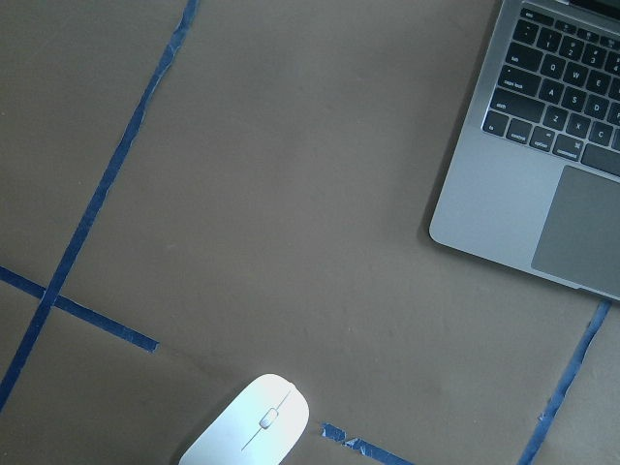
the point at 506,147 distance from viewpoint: 35cm
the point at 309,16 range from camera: 35cm
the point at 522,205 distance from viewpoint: 35cm
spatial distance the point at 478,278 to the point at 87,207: 31cm
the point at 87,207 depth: 35cm
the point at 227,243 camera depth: 35cm
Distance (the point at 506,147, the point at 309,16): 18cm
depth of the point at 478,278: 36cm
